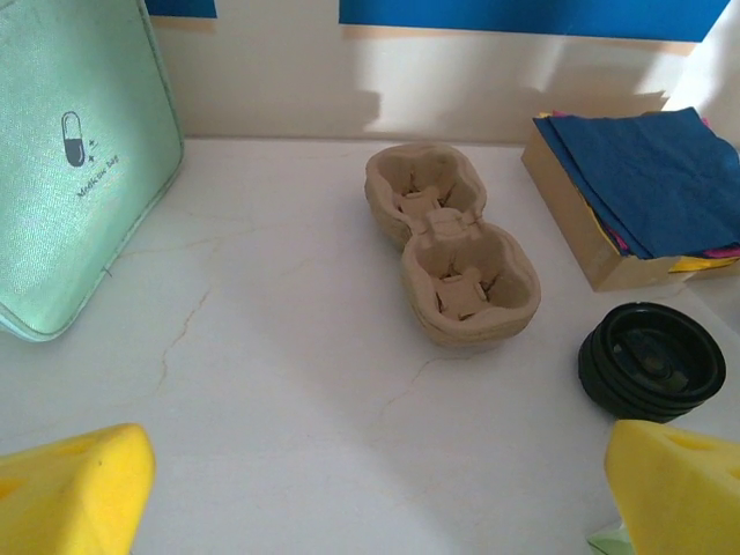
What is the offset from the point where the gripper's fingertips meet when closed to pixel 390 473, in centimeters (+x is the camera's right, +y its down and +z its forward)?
(1.3, 11.3, 24.7)

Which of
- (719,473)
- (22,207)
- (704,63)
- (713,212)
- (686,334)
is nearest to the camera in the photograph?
(719,473)

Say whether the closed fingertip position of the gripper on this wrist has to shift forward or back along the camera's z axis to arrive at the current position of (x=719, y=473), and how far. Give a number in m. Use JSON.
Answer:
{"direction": "back", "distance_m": 0.026}

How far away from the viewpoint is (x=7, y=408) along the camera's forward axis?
0.34 m

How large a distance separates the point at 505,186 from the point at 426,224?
184 millimetres

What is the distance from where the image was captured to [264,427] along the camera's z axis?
353 millimetres

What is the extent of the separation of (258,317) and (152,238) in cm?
14.4

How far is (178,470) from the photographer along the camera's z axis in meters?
0.33

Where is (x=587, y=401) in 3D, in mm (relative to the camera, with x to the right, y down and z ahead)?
(186, 107, 386)

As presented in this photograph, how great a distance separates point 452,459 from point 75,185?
360 mm

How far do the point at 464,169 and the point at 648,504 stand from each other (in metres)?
0.39

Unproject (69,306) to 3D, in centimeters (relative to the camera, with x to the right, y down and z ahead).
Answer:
(-24.9, 2.5, 37.2)

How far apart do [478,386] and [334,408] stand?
4.83 inches

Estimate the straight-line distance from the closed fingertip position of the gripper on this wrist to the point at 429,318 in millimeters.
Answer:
261

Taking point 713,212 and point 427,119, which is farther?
point 427,119

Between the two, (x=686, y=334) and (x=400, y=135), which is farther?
(x=400, y=135)

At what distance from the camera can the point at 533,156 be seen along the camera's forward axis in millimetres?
532

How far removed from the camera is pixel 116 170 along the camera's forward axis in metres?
0.39

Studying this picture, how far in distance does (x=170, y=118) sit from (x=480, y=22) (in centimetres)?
33.9

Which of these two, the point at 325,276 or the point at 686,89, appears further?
the point at 686,89

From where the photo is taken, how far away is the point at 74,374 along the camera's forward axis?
1.194ft

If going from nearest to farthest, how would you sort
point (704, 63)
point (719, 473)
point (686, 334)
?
point (719, 473), point (686, 334), point (704, 63)

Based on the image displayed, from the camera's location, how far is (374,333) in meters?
0.41

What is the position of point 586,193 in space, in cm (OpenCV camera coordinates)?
(21.0, -8.1, 43.9)

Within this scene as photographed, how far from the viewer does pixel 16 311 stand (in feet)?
1.07

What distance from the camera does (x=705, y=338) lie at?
0.35 meters

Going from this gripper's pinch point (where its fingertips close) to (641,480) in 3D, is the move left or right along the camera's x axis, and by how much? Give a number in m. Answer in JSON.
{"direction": "right", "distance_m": 0.048}
